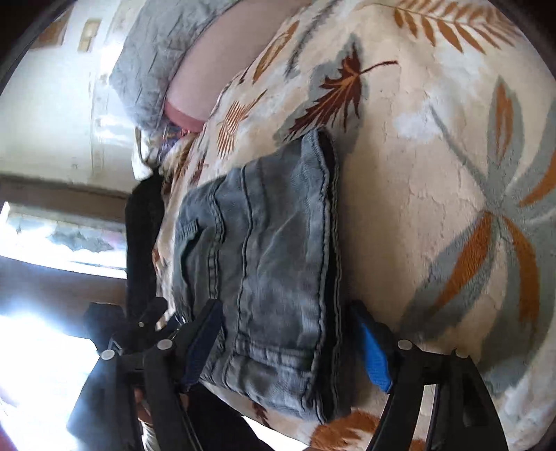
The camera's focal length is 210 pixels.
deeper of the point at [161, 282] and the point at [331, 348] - The point at [161, 282].
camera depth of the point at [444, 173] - 77 millimeters.
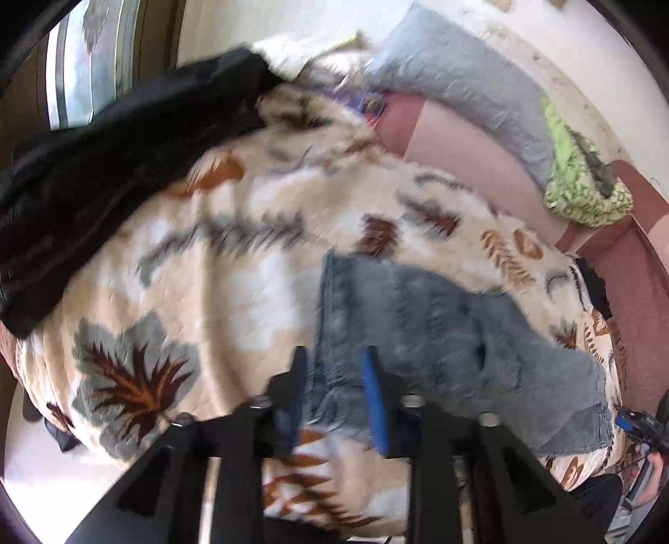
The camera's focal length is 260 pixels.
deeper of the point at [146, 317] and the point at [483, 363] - The point at [483, 363].
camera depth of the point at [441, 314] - 227 millimeters.
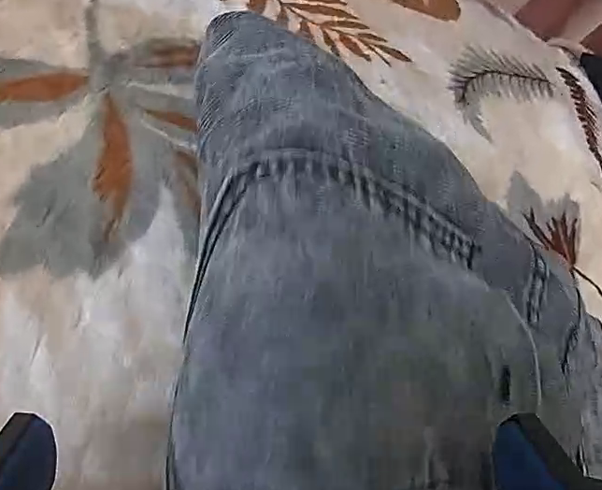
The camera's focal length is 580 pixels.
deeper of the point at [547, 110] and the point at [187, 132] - The point at [547, 110].
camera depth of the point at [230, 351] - 123 millimeters.
